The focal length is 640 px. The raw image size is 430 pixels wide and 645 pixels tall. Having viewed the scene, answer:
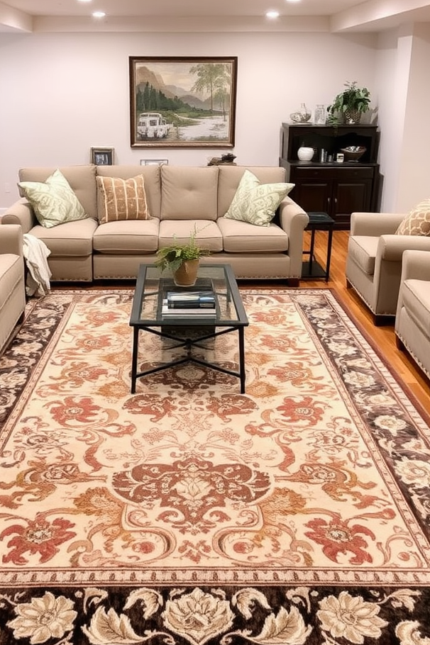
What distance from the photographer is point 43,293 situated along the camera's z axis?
5096 millimetres

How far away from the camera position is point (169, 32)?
24.0ft

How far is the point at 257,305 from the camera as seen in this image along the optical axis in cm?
497

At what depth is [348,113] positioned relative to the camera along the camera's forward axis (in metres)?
7.22

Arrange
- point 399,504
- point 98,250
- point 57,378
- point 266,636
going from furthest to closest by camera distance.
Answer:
point 98,250 > point 57,378 > point 399,504 > point 266,636

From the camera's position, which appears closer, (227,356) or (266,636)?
(266,636)

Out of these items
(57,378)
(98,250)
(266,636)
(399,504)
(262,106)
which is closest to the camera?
(266,636)

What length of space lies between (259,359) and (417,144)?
3428 mm

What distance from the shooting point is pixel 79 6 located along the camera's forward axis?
6045 millimetres

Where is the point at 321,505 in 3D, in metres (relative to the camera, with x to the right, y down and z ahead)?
(0.44, 0.75, 2.76)

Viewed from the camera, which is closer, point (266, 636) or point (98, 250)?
point (266, 636)

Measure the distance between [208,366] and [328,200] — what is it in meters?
4.16

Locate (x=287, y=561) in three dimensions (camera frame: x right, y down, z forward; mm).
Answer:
(260, 859, 2435)

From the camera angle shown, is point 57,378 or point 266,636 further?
point 57,378

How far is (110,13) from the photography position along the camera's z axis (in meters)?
6.79

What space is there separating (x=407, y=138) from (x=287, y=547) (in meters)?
4.83

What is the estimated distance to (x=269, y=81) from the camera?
299 inches

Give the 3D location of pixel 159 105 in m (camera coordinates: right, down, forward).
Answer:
(-0.68, -2.66, 7.58)

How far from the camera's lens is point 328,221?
18.0 feet

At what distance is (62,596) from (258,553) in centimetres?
72

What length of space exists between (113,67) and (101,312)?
4.04 metres

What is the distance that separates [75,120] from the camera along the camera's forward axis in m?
7.61

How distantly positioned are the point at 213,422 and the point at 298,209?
8.64 feet
